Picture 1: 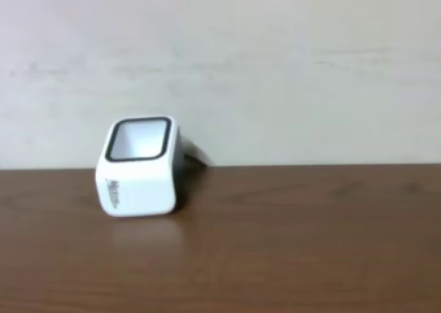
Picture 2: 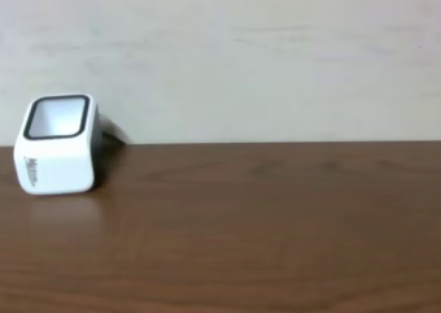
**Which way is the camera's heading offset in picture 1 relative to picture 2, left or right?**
left

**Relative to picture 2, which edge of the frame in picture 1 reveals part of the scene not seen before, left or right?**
left

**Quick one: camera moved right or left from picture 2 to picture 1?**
left

